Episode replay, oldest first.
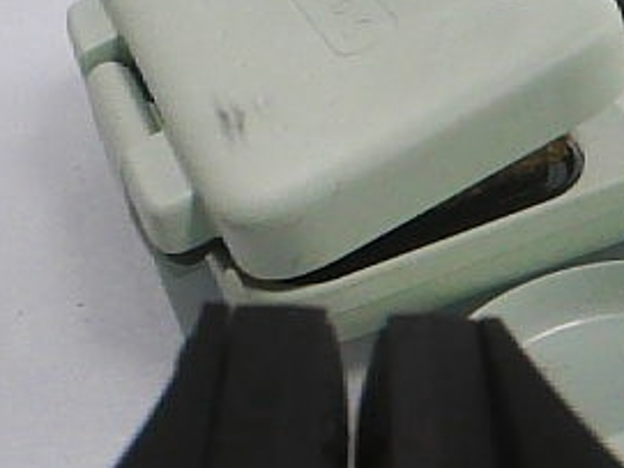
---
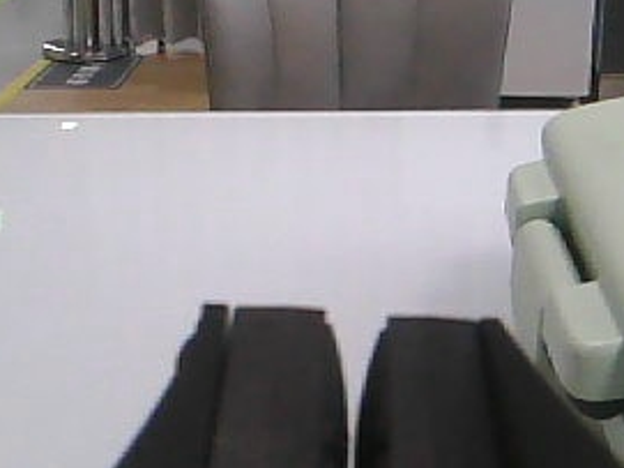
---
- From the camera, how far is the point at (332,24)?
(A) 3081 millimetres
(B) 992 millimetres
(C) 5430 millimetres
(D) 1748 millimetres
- D
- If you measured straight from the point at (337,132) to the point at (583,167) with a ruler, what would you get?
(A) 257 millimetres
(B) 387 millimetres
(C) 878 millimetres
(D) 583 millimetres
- B
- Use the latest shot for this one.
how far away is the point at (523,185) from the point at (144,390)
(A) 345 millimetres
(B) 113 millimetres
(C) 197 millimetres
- C
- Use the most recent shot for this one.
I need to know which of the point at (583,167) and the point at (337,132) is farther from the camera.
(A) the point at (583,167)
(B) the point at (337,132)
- B
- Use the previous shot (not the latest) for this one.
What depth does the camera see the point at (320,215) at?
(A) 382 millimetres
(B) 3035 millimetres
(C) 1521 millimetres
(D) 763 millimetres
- A
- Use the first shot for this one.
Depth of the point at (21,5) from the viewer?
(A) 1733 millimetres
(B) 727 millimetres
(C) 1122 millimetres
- B
